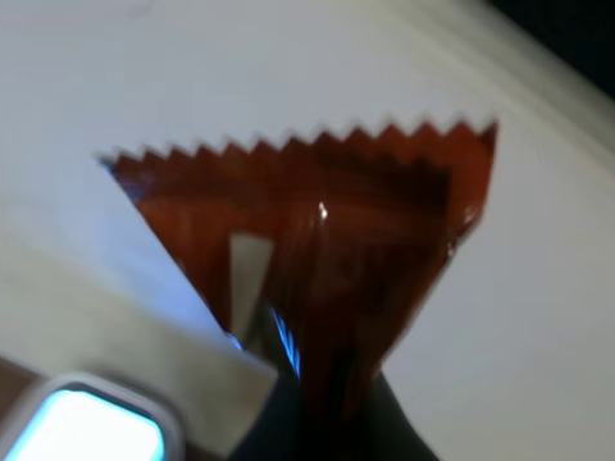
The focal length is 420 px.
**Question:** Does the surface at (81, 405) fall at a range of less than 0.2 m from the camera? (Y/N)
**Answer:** N

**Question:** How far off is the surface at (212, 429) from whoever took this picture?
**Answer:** roughly 0.304 m

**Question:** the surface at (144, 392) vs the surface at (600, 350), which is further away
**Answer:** the surface at (144, 392)

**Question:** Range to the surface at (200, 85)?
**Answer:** roughly 0.203 m

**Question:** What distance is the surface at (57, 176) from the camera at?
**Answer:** roughly 0.236 m

